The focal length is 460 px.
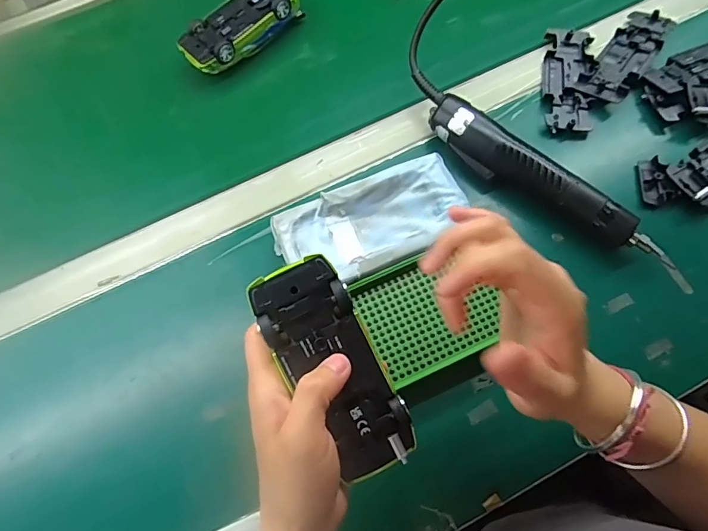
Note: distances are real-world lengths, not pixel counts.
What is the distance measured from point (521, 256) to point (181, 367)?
0.957 feet

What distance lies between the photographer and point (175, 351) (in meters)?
0.382

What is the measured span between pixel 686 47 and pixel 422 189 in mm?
316

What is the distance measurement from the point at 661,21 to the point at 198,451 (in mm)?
596

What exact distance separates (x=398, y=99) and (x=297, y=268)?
0.867ft

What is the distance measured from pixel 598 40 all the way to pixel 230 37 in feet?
1.216

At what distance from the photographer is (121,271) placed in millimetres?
412

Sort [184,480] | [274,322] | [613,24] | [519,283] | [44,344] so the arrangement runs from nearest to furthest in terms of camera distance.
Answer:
[519,283] < [274,322] < [184,480] < [44,344] < [613,24]

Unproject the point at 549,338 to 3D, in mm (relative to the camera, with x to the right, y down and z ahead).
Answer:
(92, 34, 212)

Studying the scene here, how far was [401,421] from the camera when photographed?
264 millimetres

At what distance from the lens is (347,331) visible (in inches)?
10.15

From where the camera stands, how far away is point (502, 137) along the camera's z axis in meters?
0.397

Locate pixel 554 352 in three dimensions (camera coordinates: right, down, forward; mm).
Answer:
(94, 41, 213)

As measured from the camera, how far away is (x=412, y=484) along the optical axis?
1.086 ft

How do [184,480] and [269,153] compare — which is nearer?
[184,480]

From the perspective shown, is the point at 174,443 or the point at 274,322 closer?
the point at 274,322

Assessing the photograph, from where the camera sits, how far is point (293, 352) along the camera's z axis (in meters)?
0.254

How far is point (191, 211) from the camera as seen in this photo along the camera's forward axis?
1.431 feet

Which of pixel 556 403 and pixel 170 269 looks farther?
pixel 170 269

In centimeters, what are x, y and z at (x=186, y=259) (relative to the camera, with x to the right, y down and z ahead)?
(-14.9, -0.5, 41.3)

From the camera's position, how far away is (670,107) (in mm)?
428

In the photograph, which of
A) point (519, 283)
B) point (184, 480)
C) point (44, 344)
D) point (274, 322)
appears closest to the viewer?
point (519, 283)

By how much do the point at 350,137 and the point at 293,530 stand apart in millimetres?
338
